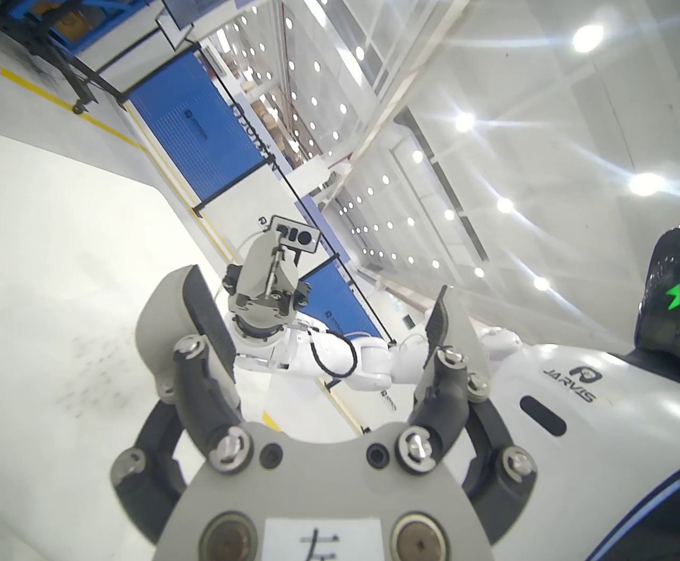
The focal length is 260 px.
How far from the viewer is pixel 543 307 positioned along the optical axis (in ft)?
14.678

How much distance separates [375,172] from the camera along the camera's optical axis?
5770mm

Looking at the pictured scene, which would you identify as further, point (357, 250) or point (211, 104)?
point (357, 250)

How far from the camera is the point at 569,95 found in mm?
2739

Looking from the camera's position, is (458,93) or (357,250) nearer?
(458,93)

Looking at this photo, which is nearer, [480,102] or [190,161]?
[190,161]

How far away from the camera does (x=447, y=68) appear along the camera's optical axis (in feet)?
11.590

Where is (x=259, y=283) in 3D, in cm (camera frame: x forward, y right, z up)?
(20.3, -5.6, -0.2)

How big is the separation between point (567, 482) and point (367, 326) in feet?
10.708

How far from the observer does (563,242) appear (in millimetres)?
3632

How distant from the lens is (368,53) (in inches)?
157.15

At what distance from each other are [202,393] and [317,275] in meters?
3.237

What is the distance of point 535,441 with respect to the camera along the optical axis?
0.988 feet

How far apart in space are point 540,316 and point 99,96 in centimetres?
701.7

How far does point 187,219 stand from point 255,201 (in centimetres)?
77.2

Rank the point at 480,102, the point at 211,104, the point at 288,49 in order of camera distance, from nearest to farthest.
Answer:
the point at 211,104 → the point at 480,102 → the point at 288,49

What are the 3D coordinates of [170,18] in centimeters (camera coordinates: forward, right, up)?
(186.8, -131.4, 214.5)

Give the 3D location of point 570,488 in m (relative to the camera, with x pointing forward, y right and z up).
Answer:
(0.256, 0.273, -0.237)

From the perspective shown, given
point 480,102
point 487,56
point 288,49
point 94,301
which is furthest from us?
point 288,49

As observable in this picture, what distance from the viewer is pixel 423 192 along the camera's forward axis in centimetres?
508.6

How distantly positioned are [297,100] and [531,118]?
15.803ft

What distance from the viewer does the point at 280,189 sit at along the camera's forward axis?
9.841ft

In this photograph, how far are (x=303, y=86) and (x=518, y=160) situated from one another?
4.552 metres
